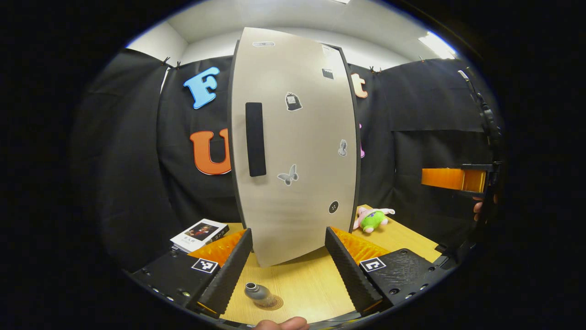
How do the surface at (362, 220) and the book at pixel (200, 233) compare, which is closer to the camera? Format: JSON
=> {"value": "book at pixel (200, 233)"}
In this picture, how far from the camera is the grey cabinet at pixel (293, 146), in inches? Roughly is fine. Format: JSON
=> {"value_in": 11}
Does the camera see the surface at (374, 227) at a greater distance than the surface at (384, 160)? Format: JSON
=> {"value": false}
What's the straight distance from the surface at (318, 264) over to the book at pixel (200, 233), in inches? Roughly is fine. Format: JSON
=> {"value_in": 20}
